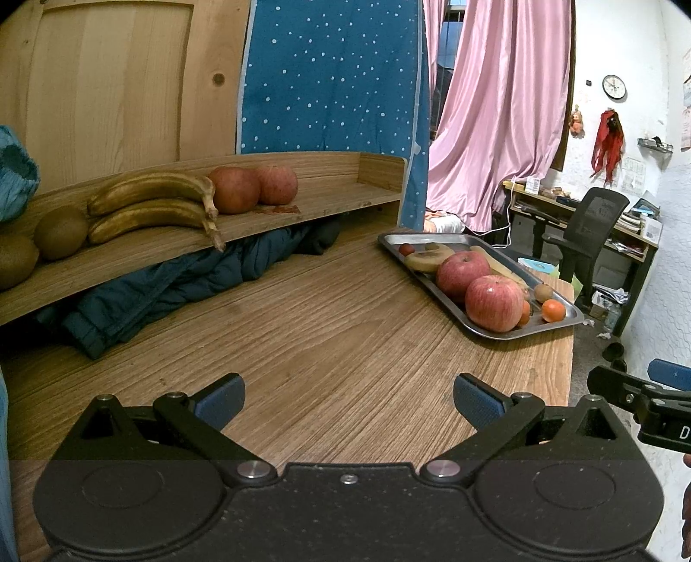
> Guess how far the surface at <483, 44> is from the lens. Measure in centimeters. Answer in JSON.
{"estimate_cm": 170.1}
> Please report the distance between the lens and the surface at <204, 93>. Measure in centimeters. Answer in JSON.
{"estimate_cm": 32.4}
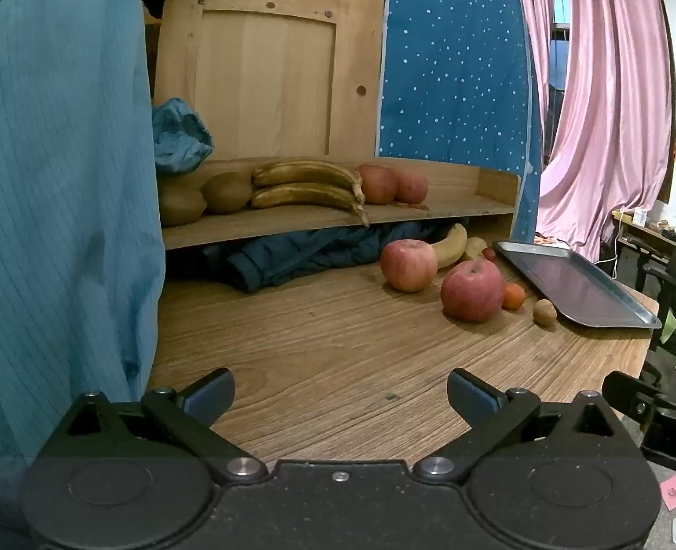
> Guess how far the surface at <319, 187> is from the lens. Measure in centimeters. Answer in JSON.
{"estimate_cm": 43.2}
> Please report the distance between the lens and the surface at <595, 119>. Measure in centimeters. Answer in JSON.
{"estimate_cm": 164.9}
